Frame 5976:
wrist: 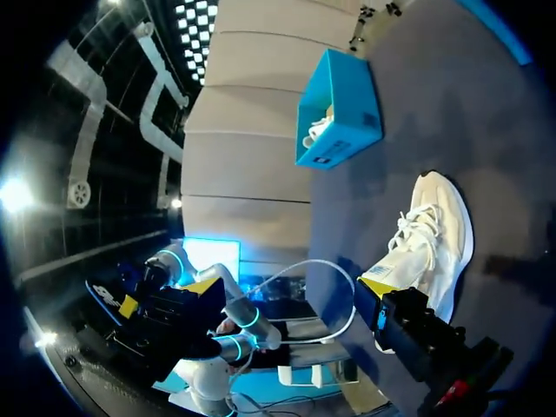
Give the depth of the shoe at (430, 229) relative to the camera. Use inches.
7.4
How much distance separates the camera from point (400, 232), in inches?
9.1
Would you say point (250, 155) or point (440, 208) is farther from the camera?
point (250, 155)
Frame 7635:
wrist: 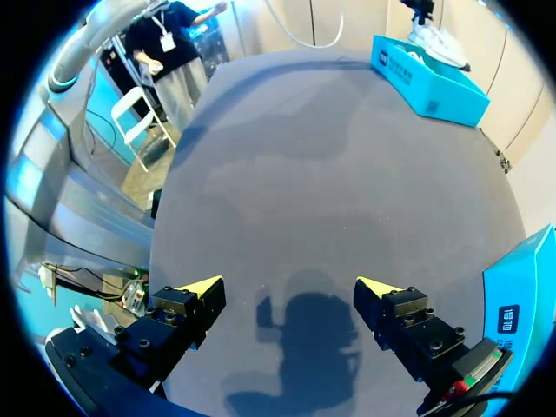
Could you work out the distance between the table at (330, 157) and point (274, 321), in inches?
11.1
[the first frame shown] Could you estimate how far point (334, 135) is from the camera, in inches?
16.5
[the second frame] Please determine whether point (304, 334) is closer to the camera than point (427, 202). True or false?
true
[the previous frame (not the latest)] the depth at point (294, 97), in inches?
75.5
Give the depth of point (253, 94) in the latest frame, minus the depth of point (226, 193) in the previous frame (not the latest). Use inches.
-55.3
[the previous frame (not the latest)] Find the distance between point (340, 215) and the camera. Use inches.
24.4
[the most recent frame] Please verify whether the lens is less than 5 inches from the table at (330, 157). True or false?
false
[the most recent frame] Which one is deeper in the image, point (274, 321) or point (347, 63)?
point (347, 63)
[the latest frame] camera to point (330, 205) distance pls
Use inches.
10.9
